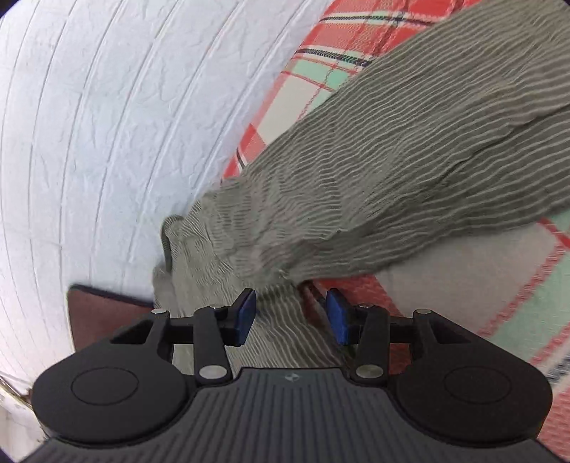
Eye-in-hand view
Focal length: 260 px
Does the white brick-pattern wall located at <89, 124> sit beyond the 200 mm mark from the camera? Answer in JSON.
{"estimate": true}

Judge whether the point at <121, 97> lies more than 140 mm away from the camera. Answer in JSON.
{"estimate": true}

please estimate depth for the point at <224, 105>
I need it in mm. Answer in JSON.
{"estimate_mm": 348}

